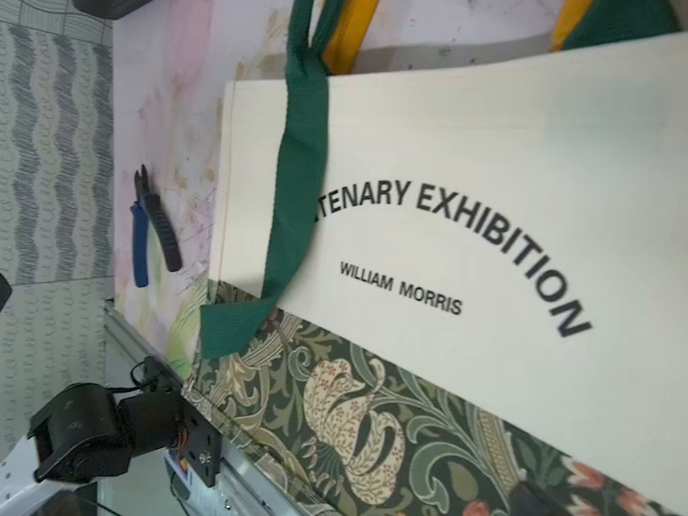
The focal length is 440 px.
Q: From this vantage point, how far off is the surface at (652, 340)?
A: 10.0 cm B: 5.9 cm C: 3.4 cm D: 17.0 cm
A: D
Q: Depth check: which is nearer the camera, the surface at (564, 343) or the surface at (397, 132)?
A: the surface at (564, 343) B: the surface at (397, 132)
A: A
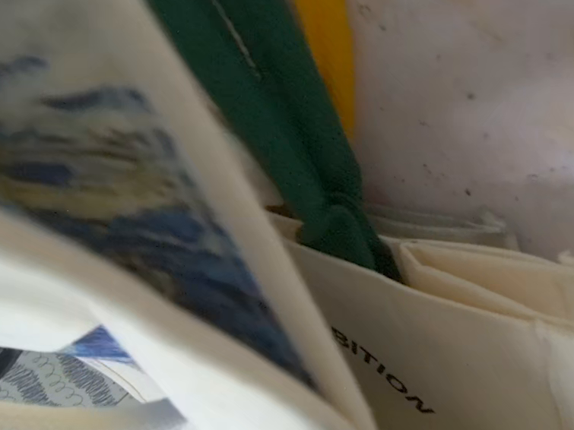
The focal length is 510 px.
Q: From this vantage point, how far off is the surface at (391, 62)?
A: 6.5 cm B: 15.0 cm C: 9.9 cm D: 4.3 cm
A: B
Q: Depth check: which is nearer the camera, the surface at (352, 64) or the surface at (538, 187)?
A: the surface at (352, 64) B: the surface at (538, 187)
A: B
